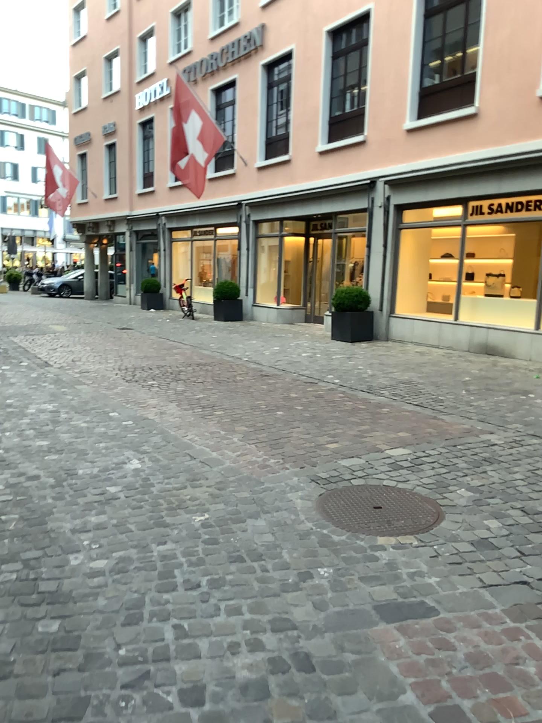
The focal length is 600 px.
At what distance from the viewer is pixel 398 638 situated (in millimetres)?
2223

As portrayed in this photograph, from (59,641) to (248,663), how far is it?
2.24ft

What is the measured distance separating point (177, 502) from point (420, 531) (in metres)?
1.36

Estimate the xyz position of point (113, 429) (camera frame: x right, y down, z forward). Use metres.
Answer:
(-1.29, 0.62, 4.93)

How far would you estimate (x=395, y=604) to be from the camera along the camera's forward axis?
2.46 meters

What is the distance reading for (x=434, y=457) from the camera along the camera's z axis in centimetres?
435

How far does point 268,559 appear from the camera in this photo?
2.83 m

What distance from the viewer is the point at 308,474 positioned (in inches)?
158

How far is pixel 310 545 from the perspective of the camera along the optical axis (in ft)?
9.82

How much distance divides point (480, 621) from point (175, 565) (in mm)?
1312

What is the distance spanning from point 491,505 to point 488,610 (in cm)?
113

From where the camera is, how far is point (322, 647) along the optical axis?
7.12 ft

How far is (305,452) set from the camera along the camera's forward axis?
14.8 ft

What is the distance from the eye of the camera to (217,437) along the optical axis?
4824 mm

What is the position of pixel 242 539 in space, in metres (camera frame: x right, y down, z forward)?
(-0.14, 0.94, 3.02)

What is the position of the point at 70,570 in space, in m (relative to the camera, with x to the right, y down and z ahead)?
(-0.88, 0.95, 2.63)

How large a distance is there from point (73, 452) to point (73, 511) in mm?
1091
